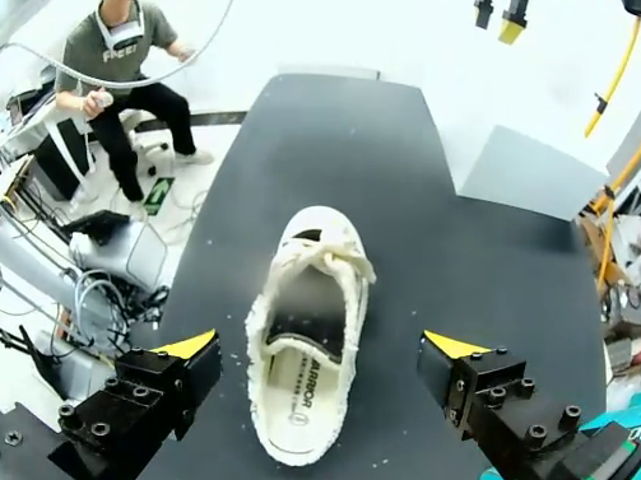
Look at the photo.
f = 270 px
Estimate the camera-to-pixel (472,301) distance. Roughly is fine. approx. 11 inches
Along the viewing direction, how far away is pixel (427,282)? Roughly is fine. approx. 12 inches
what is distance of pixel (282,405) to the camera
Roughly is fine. approx. 8 inches
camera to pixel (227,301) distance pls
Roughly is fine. approx. 11 inches
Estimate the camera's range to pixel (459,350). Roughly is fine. approx. 3 inches
